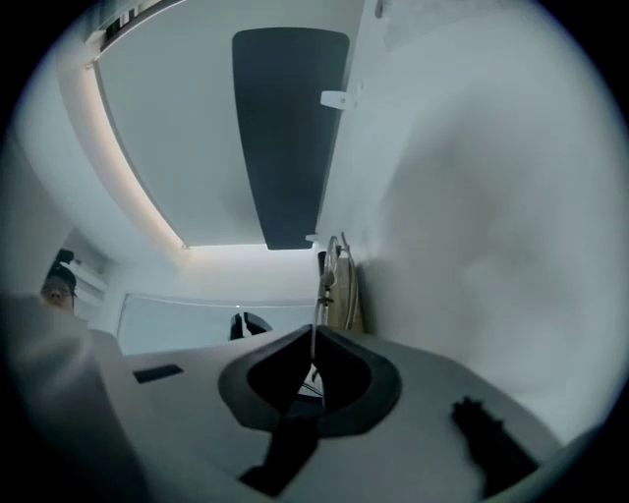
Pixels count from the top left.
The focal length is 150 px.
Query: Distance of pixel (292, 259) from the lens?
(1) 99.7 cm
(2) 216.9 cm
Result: 1
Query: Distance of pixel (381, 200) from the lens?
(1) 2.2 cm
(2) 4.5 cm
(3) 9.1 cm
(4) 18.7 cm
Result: 4
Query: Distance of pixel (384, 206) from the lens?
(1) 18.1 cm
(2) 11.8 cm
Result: 1
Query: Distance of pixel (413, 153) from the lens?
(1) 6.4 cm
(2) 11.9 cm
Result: 2
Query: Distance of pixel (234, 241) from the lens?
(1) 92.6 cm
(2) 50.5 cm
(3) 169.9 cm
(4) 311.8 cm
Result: 1
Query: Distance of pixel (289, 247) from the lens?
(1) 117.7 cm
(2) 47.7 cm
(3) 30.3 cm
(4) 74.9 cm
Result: 4
